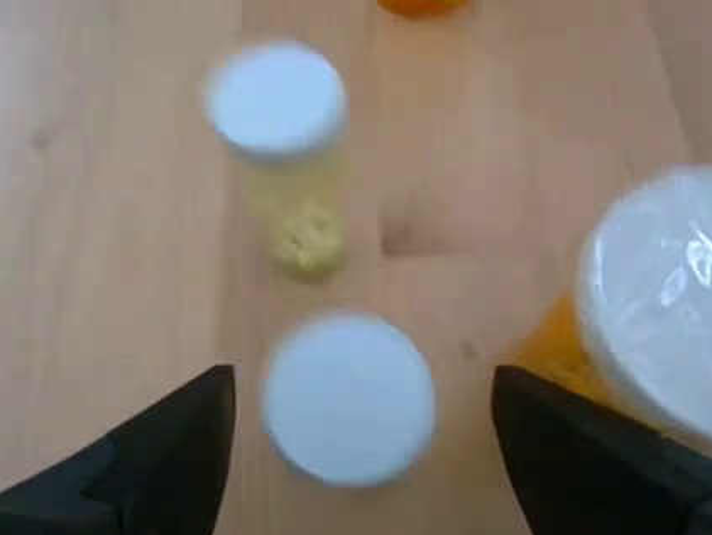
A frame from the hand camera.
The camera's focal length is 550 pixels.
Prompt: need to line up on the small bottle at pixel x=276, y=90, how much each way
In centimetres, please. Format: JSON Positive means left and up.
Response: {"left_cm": 1.9, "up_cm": 5.7}

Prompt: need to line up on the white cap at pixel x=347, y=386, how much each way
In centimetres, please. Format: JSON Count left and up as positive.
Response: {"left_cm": 0.7, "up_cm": 1.8}

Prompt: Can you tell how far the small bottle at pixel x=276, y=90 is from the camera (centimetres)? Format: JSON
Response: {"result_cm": 10.3}

